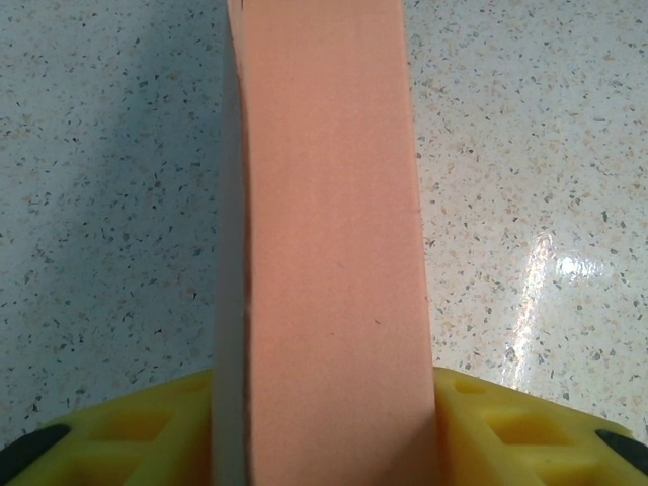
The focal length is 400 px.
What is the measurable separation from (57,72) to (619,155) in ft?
0.975

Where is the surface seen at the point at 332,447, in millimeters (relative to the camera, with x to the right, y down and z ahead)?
(1, 35, 68)

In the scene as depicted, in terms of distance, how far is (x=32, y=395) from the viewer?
0.165 m

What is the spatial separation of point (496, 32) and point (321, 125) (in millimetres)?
194

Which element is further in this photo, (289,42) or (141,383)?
(141,383)

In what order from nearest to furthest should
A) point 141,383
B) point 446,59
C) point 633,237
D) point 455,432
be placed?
1. point 455,432
2. point 141,383
3. point 633,237
4. point 446,59

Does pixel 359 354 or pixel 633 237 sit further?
pixel 633 237

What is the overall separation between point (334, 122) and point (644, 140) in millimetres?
206

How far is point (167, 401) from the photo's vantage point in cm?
7.2

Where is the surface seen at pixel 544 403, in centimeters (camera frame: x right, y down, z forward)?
(4.0, 2.9, 7.1)

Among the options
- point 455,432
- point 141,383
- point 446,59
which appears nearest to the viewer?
point 455,432

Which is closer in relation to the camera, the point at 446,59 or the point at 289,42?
the point at 289,42

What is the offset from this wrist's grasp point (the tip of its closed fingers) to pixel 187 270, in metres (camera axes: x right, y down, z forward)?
(-0.064, -0.021, 0.088)

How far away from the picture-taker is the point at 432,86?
0.210 m

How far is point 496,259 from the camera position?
0.606 feet

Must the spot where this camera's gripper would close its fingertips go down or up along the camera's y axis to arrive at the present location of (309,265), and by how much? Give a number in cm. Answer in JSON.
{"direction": "up", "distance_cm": 3.0}

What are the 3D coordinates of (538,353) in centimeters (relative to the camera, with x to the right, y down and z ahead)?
(9.5, 4.9, 17.4)

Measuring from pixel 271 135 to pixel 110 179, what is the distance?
0.481 feet

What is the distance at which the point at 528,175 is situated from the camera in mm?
197

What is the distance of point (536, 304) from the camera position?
179mm

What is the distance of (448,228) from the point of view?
189 mm

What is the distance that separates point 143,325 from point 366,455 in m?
0.137

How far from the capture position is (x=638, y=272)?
0.184m

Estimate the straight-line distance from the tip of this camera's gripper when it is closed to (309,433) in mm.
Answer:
26

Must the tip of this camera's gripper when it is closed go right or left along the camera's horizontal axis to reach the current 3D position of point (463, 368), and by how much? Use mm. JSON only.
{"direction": "right", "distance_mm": 60}

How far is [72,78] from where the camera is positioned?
207 mm

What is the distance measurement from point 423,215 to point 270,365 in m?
0.138
